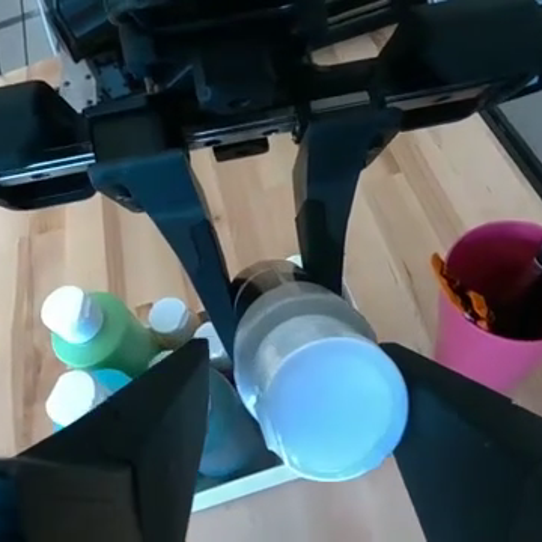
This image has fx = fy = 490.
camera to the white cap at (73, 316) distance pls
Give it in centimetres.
26.5 centimetres from the camera.
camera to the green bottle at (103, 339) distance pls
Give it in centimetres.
28.2 centimetres from the camera.
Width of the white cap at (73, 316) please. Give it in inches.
It measures about 1.3 inches.
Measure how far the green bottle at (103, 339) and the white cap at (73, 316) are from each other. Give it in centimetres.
2.5 centimetres
